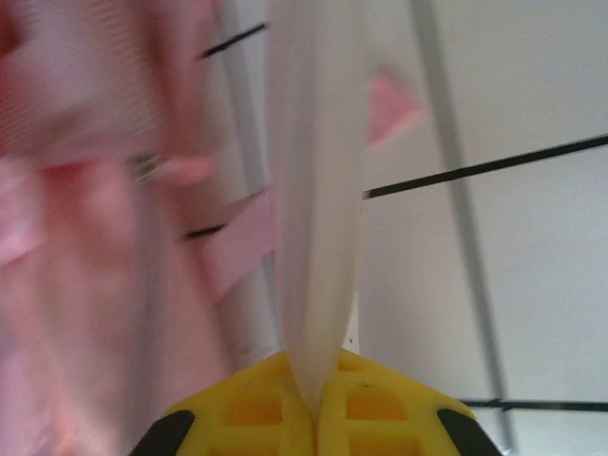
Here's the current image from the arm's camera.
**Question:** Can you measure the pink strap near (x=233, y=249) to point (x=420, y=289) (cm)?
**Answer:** About 10.3 centimetres

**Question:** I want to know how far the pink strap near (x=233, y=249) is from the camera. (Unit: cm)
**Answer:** About 21.3 centimetres

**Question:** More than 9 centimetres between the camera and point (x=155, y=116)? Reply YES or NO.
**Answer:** YES

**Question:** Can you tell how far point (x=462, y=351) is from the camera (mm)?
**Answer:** About 165 millimetres

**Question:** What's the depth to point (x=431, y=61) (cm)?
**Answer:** About 16.3 centimetres

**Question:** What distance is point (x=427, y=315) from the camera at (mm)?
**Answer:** About 170 millimetres

